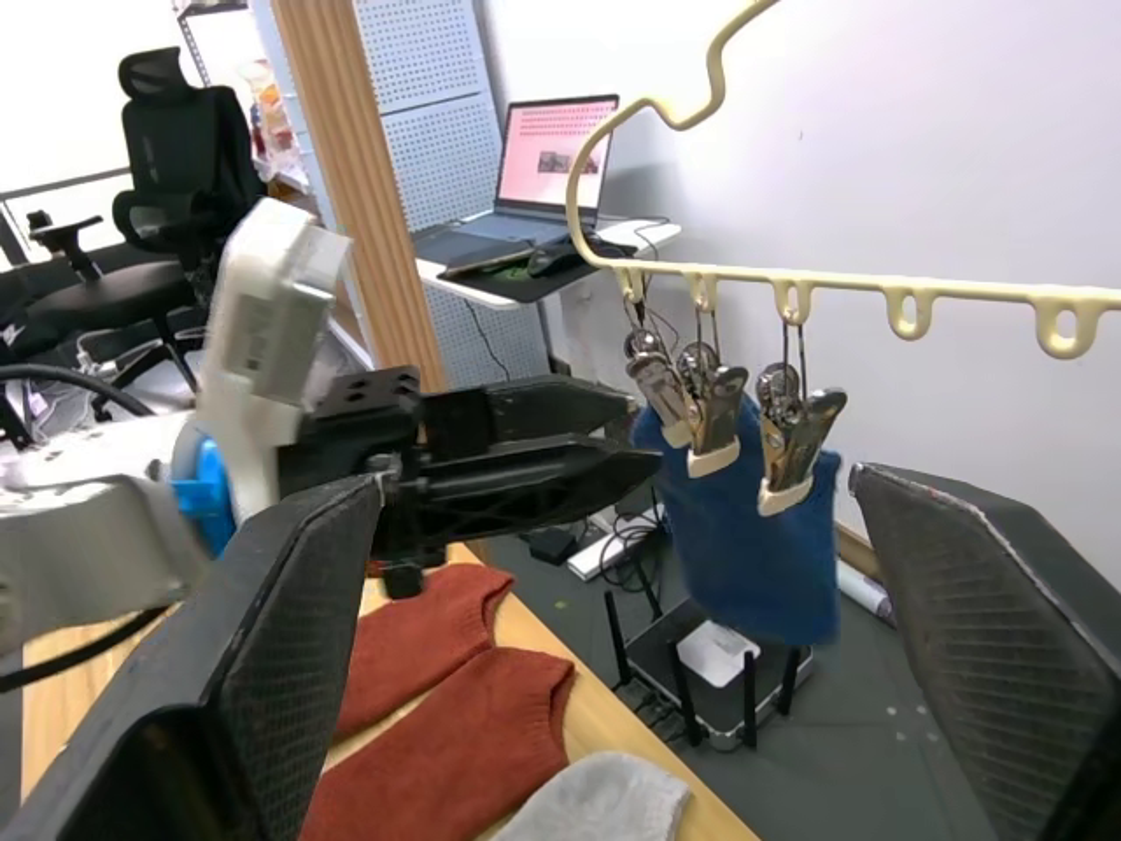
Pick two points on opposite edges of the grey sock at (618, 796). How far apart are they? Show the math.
True size ≈ 7.7 cm
Opposite edges: (533, 796), (687, 796)
Apparent size = 687 − 533 = 154 px
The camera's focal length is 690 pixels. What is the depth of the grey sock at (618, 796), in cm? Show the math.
Depth = focal length × true size ÷ apparent size = 690 × 7.7 ÷ 154 = 34.5 cm
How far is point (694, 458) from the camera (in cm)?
25.9
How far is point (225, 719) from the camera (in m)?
0.059
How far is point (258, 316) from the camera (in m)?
0.159
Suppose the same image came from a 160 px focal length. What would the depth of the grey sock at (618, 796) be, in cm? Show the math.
Depth = focal length × true size ÷ apparent size = 160 × 7.7 ÷ 154 = 8.0 cm
